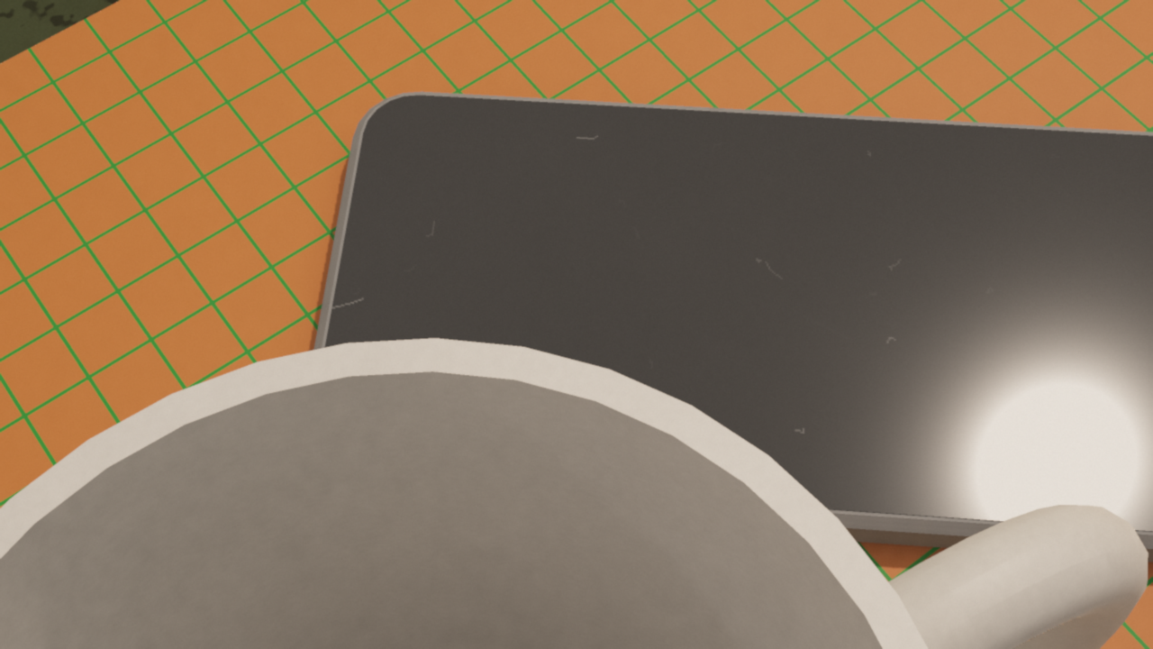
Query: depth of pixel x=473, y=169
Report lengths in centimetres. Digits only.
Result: 24
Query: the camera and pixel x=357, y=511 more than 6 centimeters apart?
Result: yes
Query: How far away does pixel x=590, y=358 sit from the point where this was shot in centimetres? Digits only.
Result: 23
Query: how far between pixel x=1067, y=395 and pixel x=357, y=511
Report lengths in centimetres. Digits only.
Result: 12
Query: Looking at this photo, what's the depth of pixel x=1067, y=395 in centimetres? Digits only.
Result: 22
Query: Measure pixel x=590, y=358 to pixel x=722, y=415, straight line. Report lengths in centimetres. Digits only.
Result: 2
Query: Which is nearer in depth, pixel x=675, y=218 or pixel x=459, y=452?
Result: pixel x=459, y=452
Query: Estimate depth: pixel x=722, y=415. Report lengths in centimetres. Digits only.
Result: 22
